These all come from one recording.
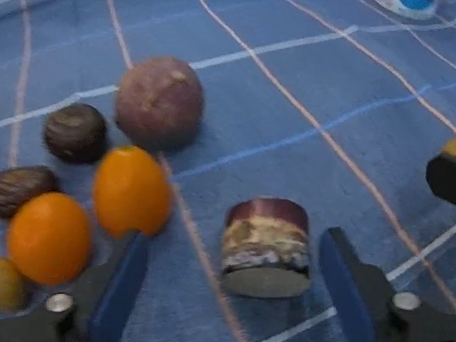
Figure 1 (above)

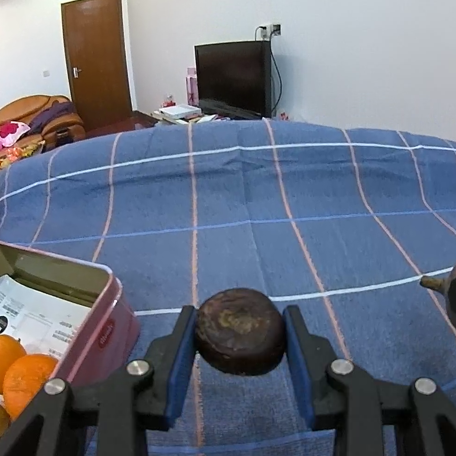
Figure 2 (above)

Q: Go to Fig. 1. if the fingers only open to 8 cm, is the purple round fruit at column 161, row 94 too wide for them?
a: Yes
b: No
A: b
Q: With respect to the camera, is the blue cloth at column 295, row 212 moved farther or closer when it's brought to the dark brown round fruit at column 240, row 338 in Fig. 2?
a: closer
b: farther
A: a
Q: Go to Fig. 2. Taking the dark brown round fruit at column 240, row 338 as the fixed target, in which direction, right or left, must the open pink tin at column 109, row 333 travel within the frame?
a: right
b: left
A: a
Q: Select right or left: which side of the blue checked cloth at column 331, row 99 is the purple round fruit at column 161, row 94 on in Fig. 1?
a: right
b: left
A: b
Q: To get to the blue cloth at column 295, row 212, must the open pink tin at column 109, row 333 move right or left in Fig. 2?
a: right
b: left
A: a
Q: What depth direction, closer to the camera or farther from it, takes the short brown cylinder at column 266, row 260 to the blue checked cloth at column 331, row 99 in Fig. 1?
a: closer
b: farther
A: b
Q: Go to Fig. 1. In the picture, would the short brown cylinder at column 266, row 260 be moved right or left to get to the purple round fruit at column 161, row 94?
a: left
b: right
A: a
